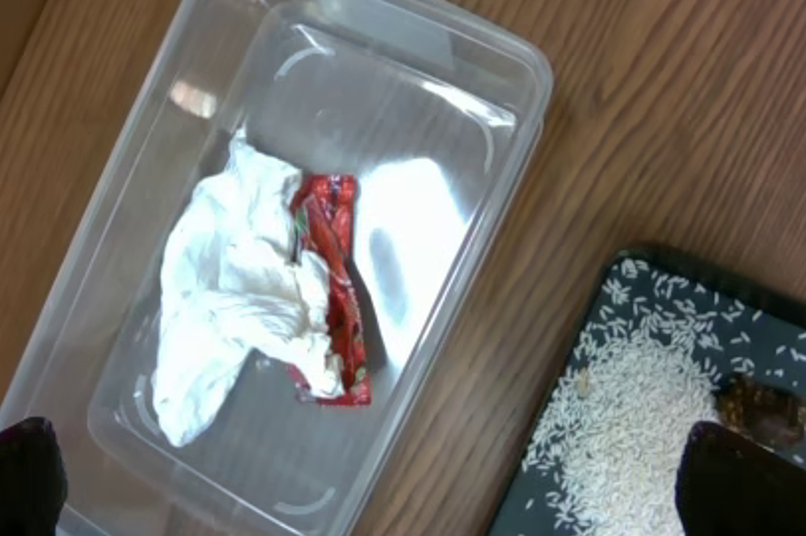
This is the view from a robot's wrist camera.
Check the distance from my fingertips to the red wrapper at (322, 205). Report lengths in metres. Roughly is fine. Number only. 0.30
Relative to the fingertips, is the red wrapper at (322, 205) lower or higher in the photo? higher
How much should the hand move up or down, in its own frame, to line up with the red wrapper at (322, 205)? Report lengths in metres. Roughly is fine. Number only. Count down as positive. 0.08
